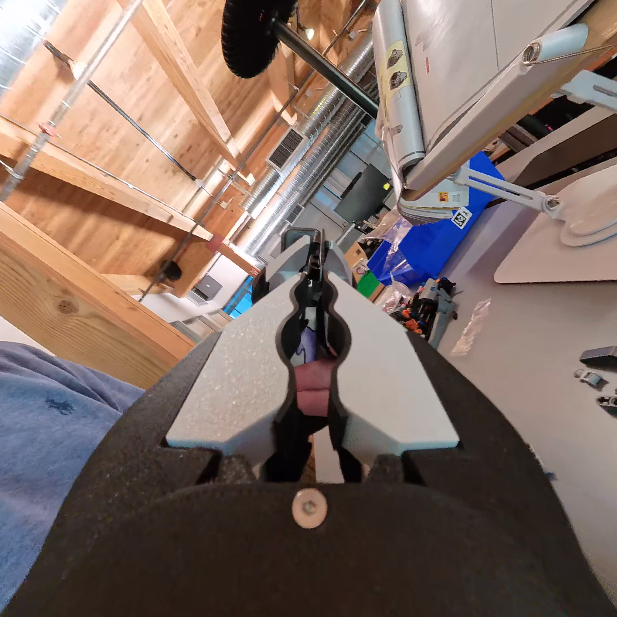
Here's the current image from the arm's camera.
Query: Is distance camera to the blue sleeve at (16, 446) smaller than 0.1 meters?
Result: Nope
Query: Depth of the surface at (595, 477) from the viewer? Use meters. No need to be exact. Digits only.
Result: 0.17
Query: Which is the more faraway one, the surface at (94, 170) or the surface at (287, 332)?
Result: surface at (94, 170)
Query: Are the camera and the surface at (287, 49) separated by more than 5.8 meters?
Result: Nope
